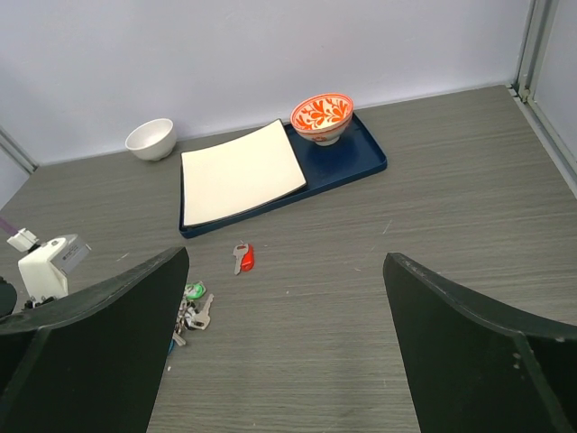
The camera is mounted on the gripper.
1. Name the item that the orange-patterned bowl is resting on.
The orange-patterned bowl is resting on a dark blue tray.
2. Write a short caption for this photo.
Bowls, a tray and keys on a grey wood-grain surface
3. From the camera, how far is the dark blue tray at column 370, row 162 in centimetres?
roughly 58.2 centimeters
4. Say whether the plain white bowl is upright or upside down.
Upright
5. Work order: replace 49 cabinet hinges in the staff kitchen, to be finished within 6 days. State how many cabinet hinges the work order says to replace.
The work order says to replace 49 cabinet hinges.
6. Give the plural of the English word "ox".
Oxen
